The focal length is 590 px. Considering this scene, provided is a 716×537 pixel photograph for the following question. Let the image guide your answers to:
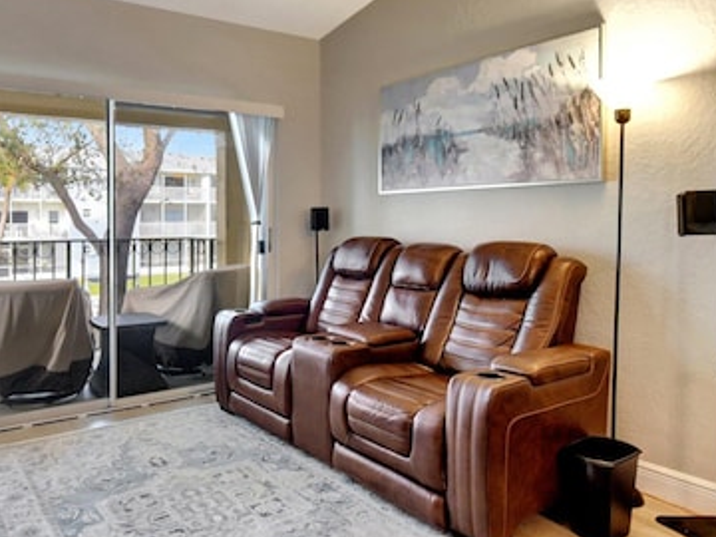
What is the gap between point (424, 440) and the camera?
7.98ft

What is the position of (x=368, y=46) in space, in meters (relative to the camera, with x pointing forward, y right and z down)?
(4.19, 0.06, -1.60)

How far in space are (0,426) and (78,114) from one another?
6.26ft

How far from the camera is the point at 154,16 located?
3603 mm

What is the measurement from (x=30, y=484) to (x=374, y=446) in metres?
1.56

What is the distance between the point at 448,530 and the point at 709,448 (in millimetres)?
1204

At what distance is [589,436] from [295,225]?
8.16 ft

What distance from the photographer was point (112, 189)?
3.51 m

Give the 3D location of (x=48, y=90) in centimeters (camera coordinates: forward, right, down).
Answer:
(316, -183, -105)

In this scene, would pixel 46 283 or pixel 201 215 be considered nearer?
pixel 46 283

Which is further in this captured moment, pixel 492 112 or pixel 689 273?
pixel 492 112

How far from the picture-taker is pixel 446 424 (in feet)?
7.85

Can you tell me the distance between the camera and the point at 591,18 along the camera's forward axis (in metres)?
3.04

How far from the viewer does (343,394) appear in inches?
110

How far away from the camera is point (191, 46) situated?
382 cm

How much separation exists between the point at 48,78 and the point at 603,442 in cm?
338

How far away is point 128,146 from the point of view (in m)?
3.58

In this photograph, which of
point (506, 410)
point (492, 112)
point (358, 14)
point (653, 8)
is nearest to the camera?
point (506, 410)

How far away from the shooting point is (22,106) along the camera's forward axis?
3.14 meters

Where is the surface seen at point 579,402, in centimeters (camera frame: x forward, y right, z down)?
(274, 89, 54)

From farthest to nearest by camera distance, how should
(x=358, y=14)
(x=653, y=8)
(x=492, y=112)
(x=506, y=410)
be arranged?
(x=358, y=14) > (x=492, y=112) > (x=653, y=8) > (x=506, y=410)

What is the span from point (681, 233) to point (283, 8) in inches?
110

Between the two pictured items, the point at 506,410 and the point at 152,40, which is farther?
the point at 152,40
